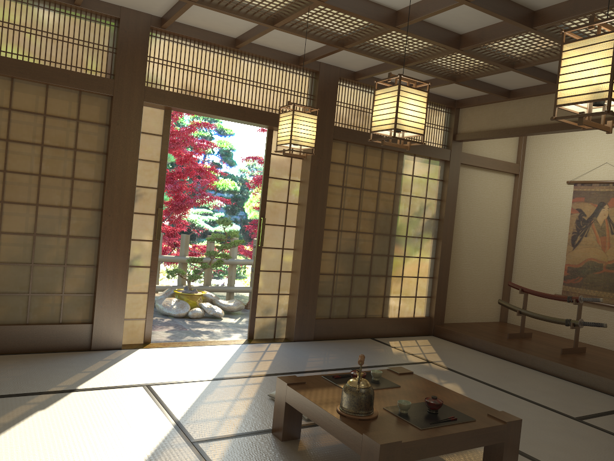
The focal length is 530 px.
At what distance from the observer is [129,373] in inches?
163

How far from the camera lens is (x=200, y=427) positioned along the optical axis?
10.6ft

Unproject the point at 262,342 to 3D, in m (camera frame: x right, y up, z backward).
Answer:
(-0.46, -1.17, -5.57)

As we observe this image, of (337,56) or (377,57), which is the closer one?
(377,57)

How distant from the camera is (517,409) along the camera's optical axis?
4.18 meters

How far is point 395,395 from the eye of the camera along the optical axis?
10.3 ft

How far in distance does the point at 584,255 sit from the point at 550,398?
8.89 feet

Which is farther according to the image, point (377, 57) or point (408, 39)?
point (377, 57)

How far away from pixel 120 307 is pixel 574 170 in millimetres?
5684

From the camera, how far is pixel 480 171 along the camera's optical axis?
23.4 ft

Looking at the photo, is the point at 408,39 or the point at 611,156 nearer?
the point at 408,39

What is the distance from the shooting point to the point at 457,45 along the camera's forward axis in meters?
4.57

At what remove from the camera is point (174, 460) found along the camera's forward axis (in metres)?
2.79

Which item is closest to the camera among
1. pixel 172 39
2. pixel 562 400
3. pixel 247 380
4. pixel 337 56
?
pixel 247 380

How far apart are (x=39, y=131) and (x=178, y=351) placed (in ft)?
7.34

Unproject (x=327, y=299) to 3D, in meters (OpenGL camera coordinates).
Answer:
(0.23, -0.78, -6.01)

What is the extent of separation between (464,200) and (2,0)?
5473 mm

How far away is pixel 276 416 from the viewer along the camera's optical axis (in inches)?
127

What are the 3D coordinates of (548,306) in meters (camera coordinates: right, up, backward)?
(3.18, -1.00, -6.98)

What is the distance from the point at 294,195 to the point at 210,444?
10.7 feet

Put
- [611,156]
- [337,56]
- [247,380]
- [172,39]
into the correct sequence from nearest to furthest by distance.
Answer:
[247,380]
[172,39]
[337,56]
[611,156]

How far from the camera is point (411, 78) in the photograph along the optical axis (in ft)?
9.57

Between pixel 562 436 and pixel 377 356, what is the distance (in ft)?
6.59
